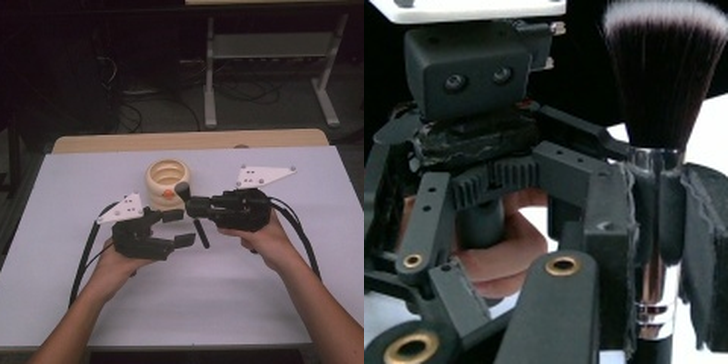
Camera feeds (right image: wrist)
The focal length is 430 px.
Input: Where along the depth axis is the silver ferrule at (653, 226), counting from the camera in millimeters?
Output: Approx. 81 millimeters
Input: Distance from camera: which is greater, point (396, 294) or point (663, 121)?
Output: Point (396, 294)
Input: Which of the two, point (453, 317) or point (479, 101), is further from the camera?
Output: Point (479, 101)
Input: Now find how far the silver ferrule at (653, 226) is from point (663, 121). Measure in millimeters.
Output: Approx. 20 millimeters
Input: Tell me the distance between point (568, 174) and point (479, 101). Measure in millimeters.
Output: Approx. 52 millimeters
Input: what depth is point (568, 174) at
Measure in millimeters.
Output: Approx. 174 millimeters
